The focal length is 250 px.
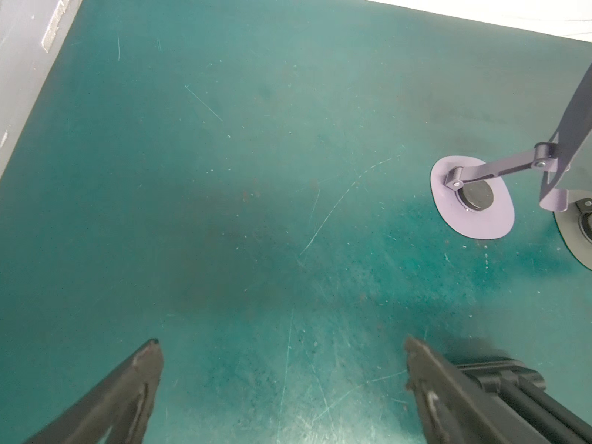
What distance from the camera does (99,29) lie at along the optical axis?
9.45 inches

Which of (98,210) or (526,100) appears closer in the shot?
(98,210)

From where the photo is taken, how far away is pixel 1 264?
0.547ft

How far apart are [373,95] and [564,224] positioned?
0.224 meters

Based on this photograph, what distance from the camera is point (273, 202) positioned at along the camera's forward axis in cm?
21.5

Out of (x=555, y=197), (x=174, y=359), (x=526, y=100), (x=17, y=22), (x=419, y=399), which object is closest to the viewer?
(x=419, y=399)

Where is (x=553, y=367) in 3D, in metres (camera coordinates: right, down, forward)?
(0.205, 0.108, 0.214)

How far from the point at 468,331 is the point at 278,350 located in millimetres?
154

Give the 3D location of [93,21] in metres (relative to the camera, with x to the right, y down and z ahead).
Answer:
(-0.211, -0.195, 0.242)

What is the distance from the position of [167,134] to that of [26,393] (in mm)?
194

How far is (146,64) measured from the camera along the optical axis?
236mm

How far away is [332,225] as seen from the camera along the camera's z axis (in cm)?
21.9

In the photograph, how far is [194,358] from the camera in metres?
0.171

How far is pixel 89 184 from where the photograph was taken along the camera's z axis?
0.193m

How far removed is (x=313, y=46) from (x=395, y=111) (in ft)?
0.380

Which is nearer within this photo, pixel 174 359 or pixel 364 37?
pixel 174 359

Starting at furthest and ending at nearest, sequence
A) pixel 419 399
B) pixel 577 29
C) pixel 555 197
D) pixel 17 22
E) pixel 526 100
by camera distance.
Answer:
1. pixel 577 29
2. pixel 526 100
3. pixel 17 22
4. pixel 555 197
5. pixel 419 399

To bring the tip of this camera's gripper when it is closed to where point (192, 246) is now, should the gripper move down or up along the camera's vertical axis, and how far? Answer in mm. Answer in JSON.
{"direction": "up", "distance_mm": 30}

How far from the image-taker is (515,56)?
33.4 cm

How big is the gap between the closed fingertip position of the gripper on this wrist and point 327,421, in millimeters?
114

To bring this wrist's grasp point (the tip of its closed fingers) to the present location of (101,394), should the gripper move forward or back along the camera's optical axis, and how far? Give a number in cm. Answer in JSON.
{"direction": "back", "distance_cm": 2.8}

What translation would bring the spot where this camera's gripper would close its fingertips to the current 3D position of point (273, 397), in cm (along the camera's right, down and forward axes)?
(-1.0, 6.3, 7.8)

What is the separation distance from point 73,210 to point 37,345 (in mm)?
89

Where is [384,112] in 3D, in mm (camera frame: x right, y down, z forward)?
(93, -110, 267)

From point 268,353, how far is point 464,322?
16.0cm

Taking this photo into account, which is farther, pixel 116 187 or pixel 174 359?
pixel 116 187

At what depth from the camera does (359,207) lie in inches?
8.99
